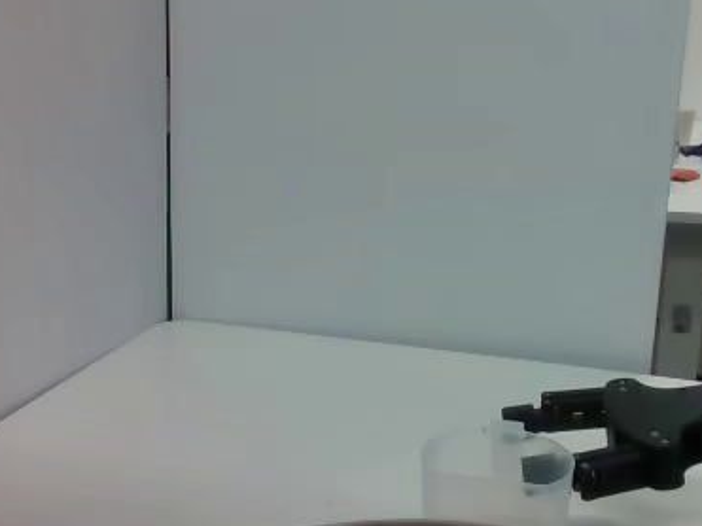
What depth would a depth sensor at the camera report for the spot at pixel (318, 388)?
32 inches
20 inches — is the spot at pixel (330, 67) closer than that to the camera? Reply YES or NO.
NO
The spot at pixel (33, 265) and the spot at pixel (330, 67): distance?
11 inches
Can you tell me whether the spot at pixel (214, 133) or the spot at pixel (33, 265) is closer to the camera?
The spot at pixel (33, 265)
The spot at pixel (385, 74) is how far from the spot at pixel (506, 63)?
4 inches
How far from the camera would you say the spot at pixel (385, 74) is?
34 inches
